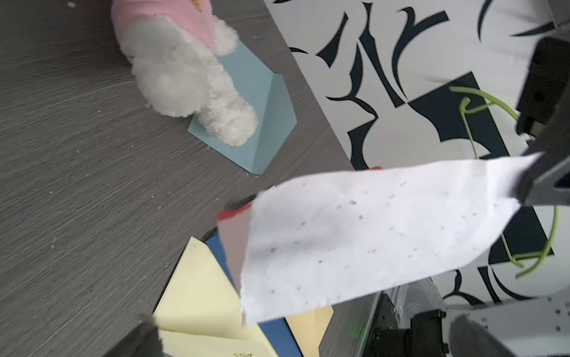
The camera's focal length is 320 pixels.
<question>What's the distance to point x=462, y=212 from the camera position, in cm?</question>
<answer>13.5</answer>
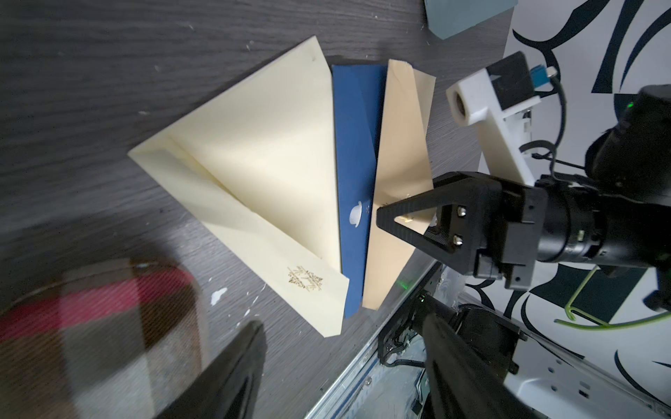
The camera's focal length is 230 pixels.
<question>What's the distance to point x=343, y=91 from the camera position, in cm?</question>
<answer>15.3</answer>
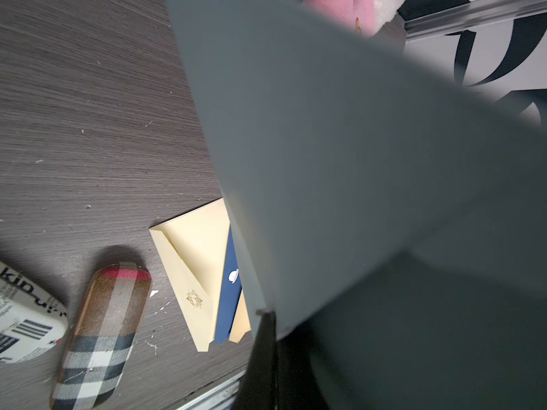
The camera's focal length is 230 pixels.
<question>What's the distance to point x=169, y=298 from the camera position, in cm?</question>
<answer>32.3</answer>
